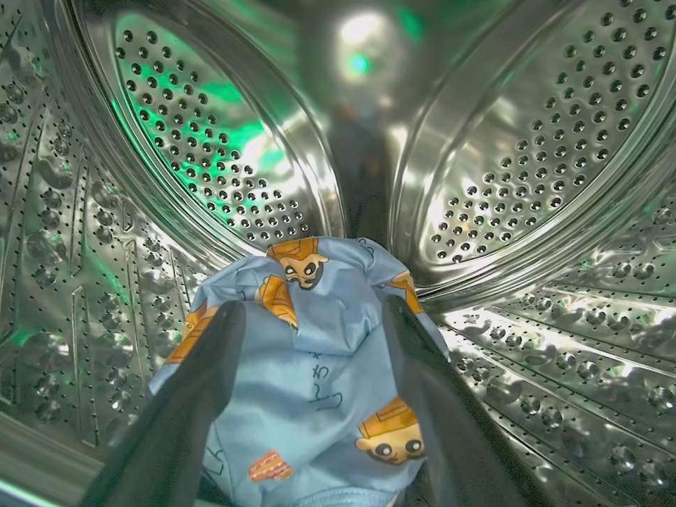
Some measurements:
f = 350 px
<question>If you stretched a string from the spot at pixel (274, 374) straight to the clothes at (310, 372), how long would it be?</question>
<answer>0.7 in.</answer>
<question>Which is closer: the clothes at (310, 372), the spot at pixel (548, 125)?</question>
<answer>The clothes at (310, 372).</answer>
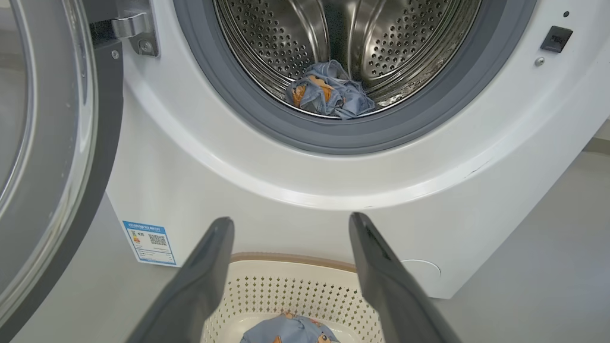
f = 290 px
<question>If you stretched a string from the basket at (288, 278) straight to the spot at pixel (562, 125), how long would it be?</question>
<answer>16.3 in.</answer>
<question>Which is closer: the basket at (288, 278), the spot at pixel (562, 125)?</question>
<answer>The spot at pixel (562, 125).</answer>
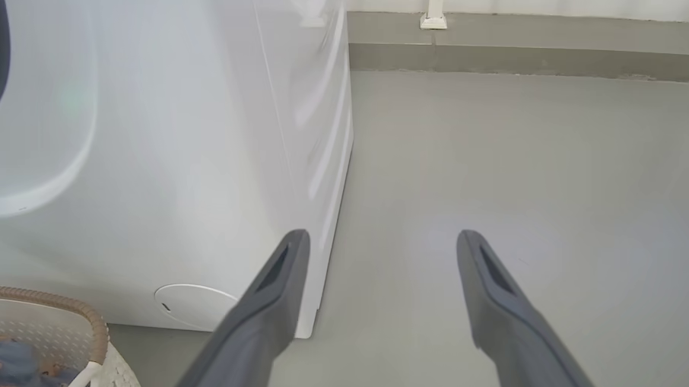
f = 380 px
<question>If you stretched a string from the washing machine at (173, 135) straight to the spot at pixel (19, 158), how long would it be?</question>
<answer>6.6 in.</answer>
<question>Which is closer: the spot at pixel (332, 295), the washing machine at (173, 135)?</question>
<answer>The washing machine at (173, 135).</answer>
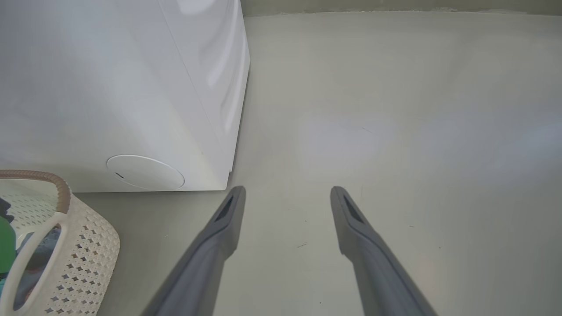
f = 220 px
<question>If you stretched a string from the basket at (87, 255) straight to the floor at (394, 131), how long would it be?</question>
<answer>21.7 in.</answer>
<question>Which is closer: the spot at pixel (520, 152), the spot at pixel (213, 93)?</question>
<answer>The spot at pixel (213, 93).</answer>
